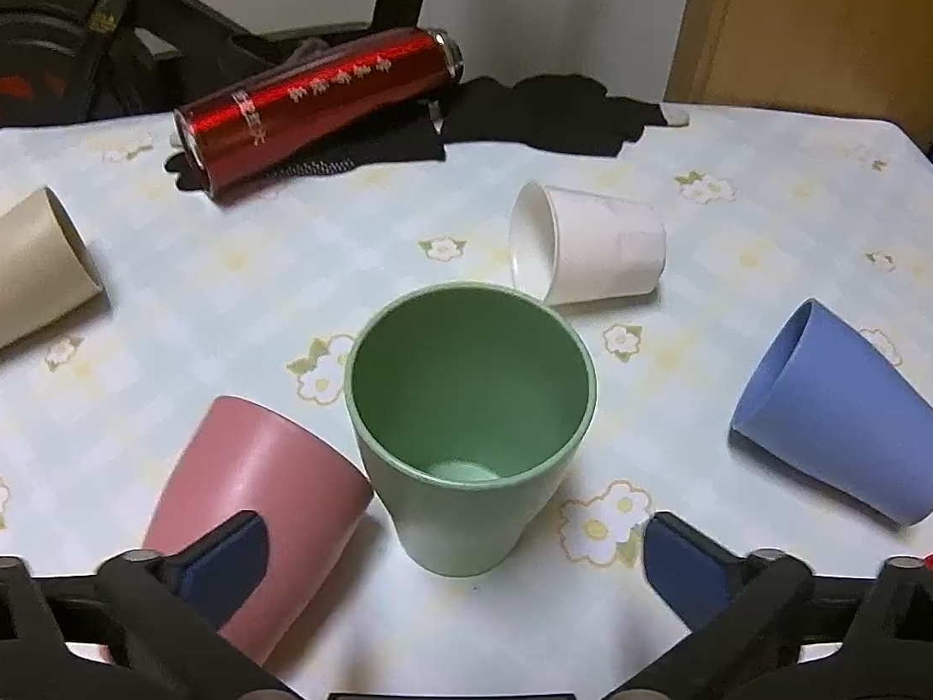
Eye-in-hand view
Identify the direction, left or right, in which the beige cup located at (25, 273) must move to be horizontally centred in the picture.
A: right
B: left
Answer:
A: right
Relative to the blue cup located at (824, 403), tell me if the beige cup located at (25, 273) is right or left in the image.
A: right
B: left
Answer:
B: left
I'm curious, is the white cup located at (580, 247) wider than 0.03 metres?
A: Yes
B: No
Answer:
A: Yes
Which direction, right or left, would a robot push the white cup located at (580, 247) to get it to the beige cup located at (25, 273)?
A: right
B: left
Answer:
B: left
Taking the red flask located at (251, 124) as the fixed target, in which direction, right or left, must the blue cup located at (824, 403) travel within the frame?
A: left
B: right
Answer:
A: left
